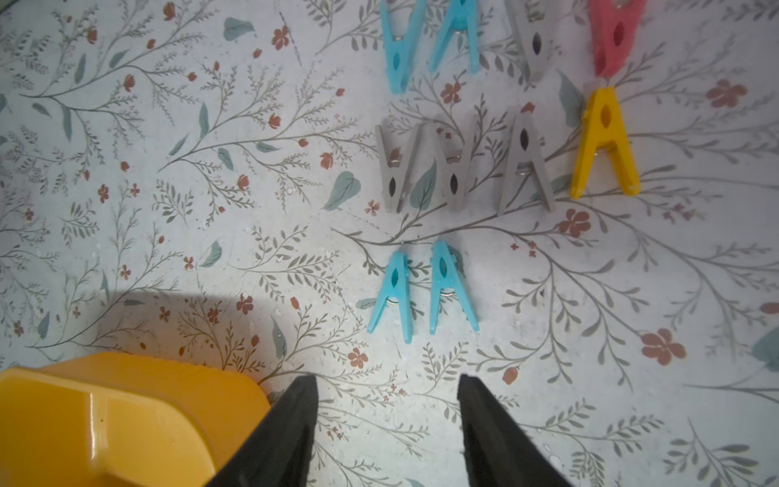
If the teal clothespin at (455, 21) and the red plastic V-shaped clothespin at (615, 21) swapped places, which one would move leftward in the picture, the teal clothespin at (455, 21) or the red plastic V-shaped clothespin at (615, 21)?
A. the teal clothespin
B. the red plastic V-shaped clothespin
B
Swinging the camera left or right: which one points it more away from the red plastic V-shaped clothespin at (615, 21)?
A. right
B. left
B
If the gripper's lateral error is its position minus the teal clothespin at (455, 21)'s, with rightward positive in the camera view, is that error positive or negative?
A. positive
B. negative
B
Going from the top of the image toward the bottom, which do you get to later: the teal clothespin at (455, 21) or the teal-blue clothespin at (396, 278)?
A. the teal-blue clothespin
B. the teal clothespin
A
